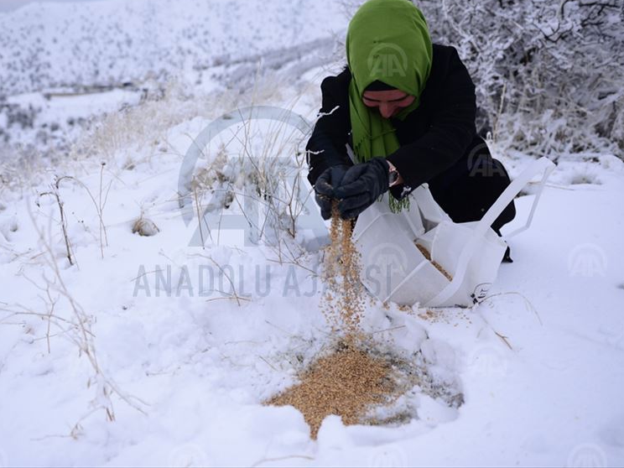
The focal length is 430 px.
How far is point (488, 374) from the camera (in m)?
1.066
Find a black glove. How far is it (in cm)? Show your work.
Location: (361, 186)
Edge pixels: (340, 216), (385, 158)
Size in pixels = sqrt((385 - 340)^2 + (216 - 158)^2) = 73 px
Real size ≈ 18.4 cm
Distance from the camera = focal length * real size / size in pixels = 430 * 18.4 / 73 = 108.4 cm
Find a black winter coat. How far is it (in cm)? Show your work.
Location: (415, 132)
Edge pixels: (306, 146), (475, 109)
Size in pixels = sqrt((475 - 306)^2 + (146 - 109)^2) = 173 px
Real size ≈ 50.8 cm
Distance from the camera = focal length * real size / size in pixels = 430 * 50.8 / 173 = 126.3 cm
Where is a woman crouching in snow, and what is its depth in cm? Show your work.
Location: (402, 122)
Edge pixels: (356, 11), (505, 260)
Size in pixels = sqrt((505 - 356)^2 + (260 - 11)^2) = 290 px
Real size ≈ 83.5 cm
Distance from the camera = focal length * real size / size in pixels = 430 * 83.5 / 290 = 123.8 cm
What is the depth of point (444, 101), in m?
1.265
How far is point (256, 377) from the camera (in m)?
1.148
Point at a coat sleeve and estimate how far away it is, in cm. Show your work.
Location: (442, 128)
Edge pixels: (412, 187), (469, 75)
Size in pixels = sqrt((469 - 412)^2 + (187 - 75)^2) = 126 px
Real size ≈ 35.3 cm
Distance from the camera = focal length * real size / size in pixels = 430 * 35.3 / 126 = 120.5 cm
